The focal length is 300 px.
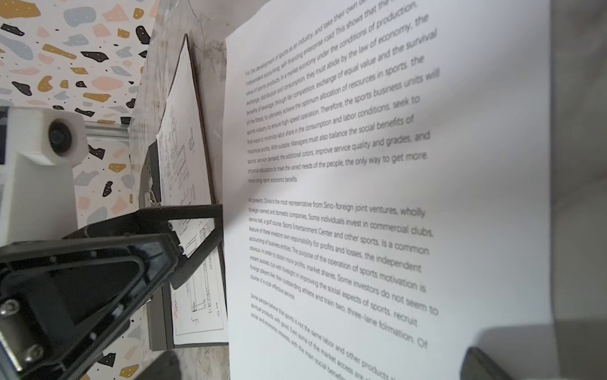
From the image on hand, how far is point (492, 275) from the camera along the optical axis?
3.44 inches

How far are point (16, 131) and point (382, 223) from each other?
0.197 m

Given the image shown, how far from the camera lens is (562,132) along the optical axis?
0.239ft

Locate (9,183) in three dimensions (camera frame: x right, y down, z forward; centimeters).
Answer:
(-15.4, -0.3, 16.9)

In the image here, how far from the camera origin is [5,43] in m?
0.576

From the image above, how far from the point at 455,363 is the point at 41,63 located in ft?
2.722

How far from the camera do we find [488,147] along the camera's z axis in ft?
0.287

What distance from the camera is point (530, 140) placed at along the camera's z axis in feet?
0.258

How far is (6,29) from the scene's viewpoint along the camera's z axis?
0.548 m

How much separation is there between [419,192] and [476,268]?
3.0 centimetres

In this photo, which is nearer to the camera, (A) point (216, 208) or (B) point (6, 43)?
(A) point (216, 208)

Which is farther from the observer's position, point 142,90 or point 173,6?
point 142,90

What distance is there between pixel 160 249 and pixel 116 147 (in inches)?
34.93

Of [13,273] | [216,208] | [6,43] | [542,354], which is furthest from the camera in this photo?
[6,43]

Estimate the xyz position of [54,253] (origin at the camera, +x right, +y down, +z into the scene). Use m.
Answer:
(-0.104, 0.025, 0.134)

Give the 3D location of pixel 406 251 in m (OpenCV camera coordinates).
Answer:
(0.039, 0.022, 0.112)

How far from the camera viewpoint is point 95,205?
835mm

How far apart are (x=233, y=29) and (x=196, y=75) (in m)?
0.104

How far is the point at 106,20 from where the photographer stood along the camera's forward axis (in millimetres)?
560

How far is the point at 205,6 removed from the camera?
0.986ft

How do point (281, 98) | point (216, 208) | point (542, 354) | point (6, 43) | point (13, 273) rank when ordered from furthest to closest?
point (6, 43), point (216, 208), point (281, 98), point (13, 273), point (542, 354)

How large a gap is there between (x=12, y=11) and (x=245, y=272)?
608 millimetres

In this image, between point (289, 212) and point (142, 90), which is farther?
point (142, 90)
